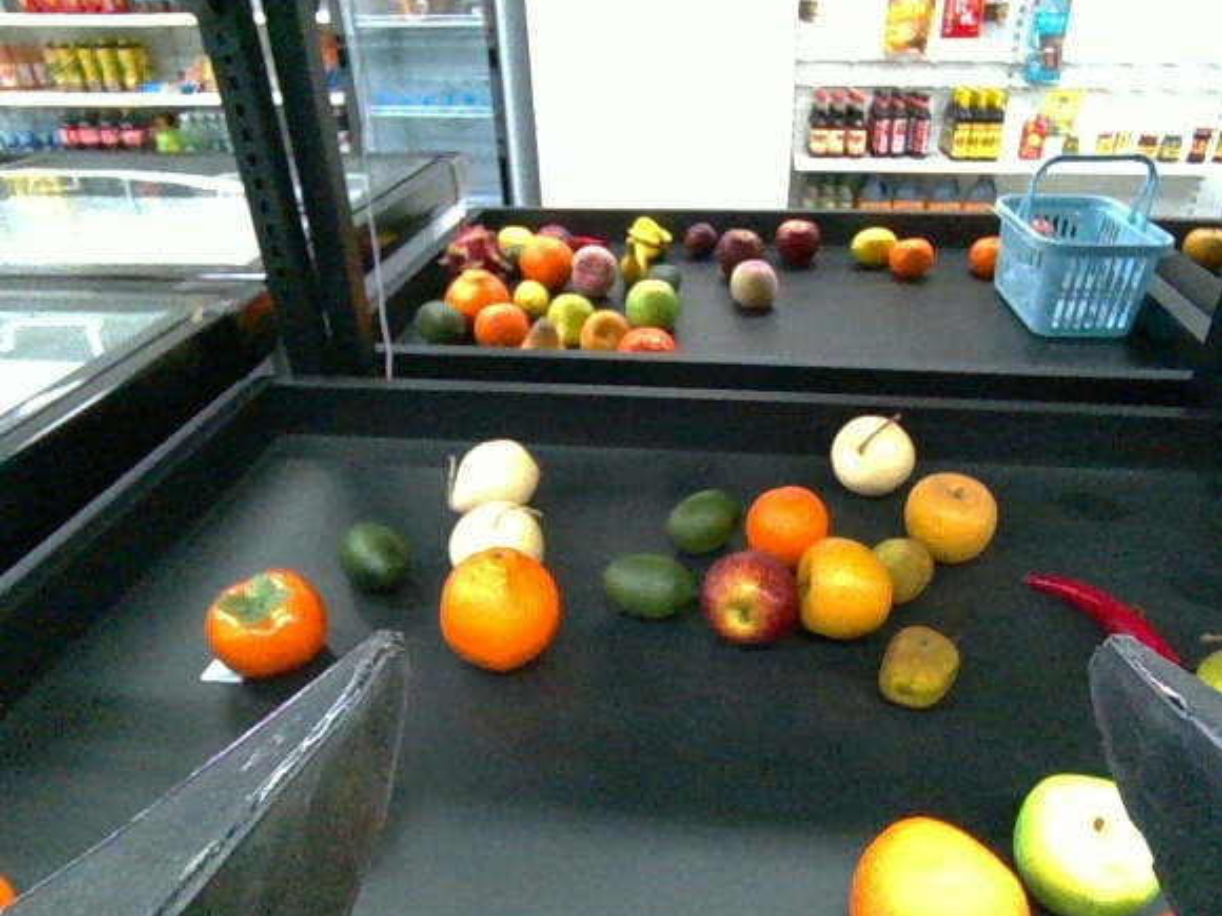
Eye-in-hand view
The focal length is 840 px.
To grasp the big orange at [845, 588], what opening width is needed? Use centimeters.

The real-world width of the big orange at [845, 588] is close to 7.7cm.

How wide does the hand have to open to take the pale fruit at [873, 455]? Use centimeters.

The breadth of the pale fruit at [873, 455] is about 8.7cm.

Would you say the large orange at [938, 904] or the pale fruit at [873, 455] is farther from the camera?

Looking at the large orange at [938, 904] and the pale fruit at [873, 455], the one further back is the pale fruit.

